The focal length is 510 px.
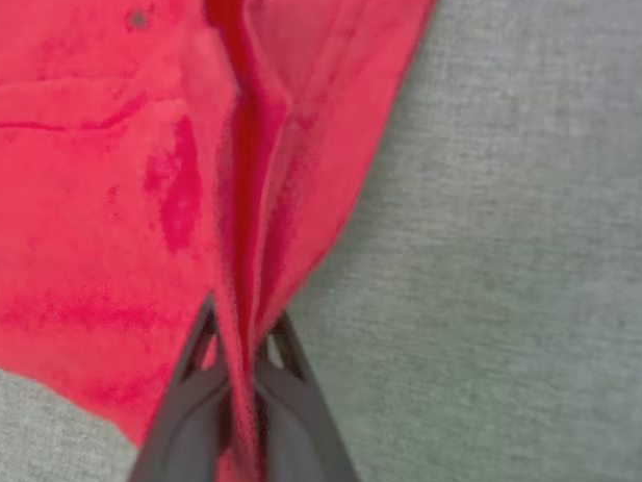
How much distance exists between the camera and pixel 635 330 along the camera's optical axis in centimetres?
12.4

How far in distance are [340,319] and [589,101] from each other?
76mm

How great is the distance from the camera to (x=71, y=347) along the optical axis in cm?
13.3

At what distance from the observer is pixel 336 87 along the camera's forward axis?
0.417 ft

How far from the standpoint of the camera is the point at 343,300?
0.130 metres

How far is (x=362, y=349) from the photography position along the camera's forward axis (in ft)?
0.422

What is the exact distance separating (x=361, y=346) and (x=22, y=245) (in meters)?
0.098

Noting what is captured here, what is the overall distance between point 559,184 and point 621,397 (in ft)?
0.163

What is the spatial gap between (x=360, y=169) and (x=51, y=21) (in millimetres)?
100

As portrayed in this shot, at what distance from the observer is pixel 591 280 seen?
126mm

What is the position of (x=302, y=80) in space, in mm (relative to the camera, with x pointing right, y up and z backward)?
(-5, 38, -125)

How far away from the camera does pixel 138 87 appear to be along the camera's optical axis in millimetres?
136

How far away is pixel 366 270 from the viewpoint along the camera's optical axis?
13.0cm

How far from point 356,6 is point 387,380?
0.091m

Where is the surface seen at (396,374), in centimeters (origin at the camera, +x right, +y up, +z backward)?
(1.8, -3.2, -12.7)

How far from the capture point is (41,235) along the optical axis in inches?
5.26

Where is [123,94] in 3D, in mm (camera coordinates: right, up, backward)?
(-54, 41, -137)

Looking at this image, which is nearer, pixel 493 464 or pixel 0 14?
pixel 493 464

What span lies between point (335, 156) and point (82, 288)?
7.6 centimetres
